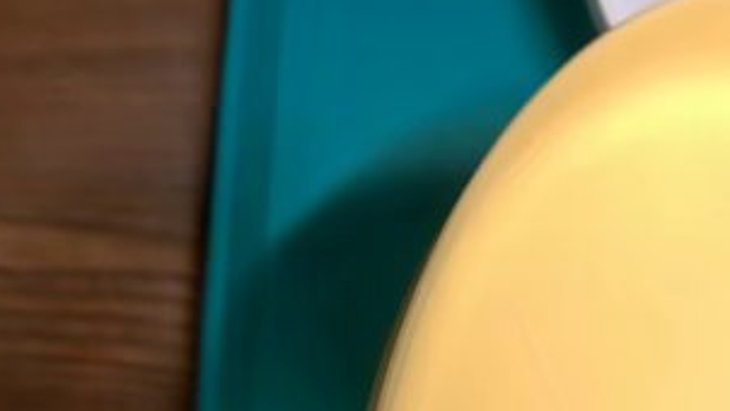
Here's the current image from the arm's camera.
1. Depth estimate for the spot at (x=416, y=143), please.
21.2 cm.
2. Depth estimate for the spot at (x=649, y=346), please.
13.4 cm.
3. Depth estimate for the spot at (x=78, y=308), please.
19.2 cm.
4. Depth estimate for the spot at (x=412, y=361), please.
11.6 cm.
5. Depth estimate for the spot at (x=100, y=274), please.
19.5 cm.
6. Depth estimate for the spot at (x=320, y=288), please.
20.2 cm.
